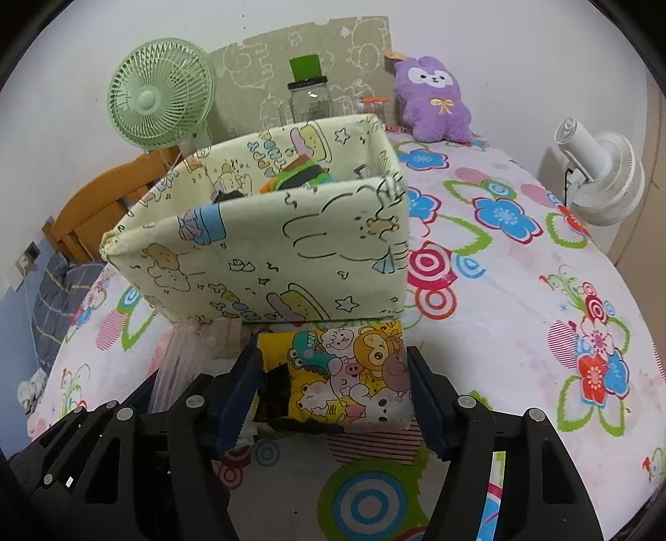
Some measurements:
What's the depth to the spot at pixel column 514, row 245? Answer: 18.9 cm.
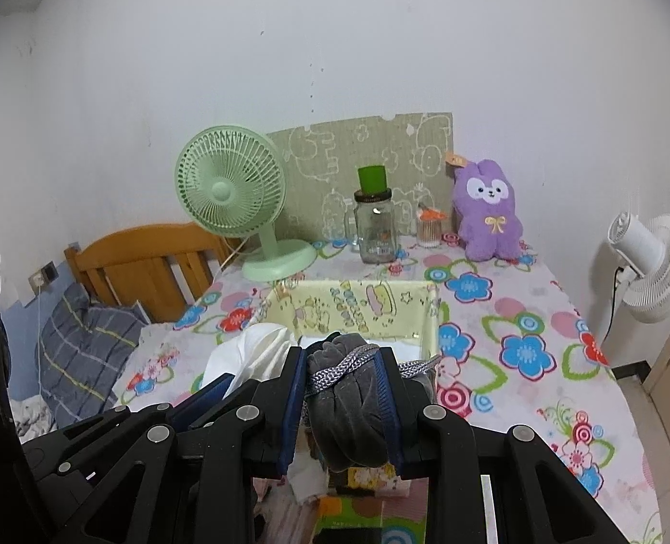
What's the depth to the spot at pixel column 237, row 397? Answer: 12.8 cm.
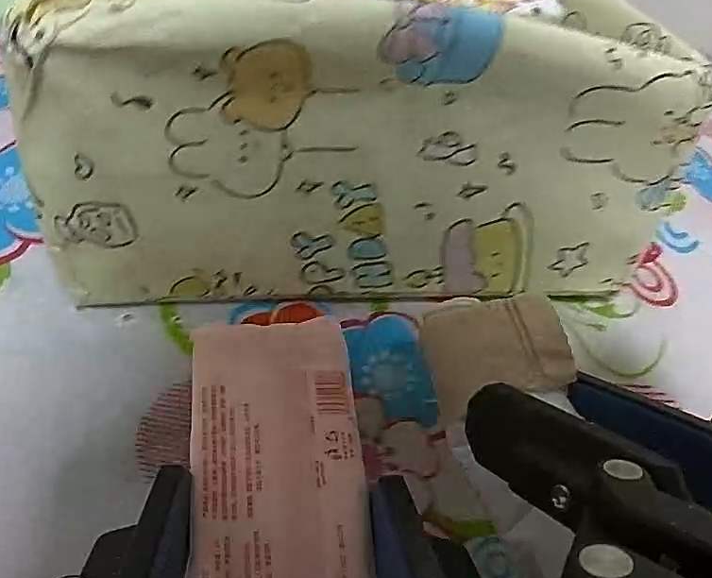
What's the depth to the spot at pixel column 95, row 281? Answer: 16.1 cm.
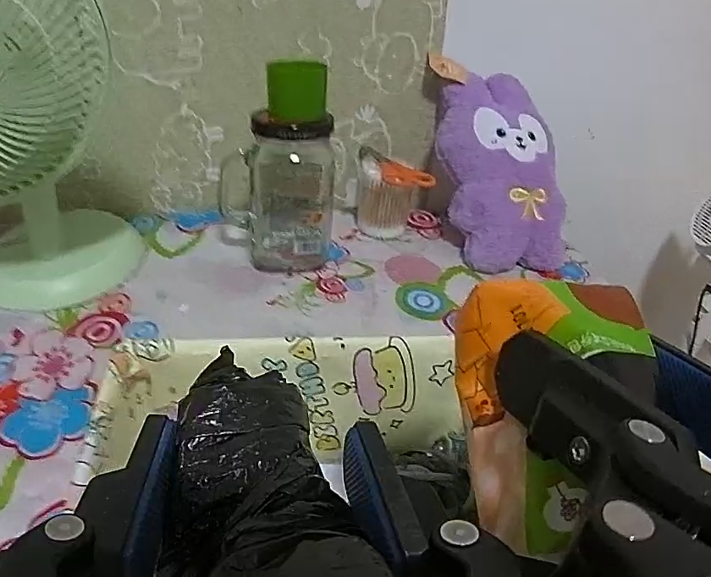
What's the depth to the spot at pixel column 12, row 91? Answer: 26.5 cm.
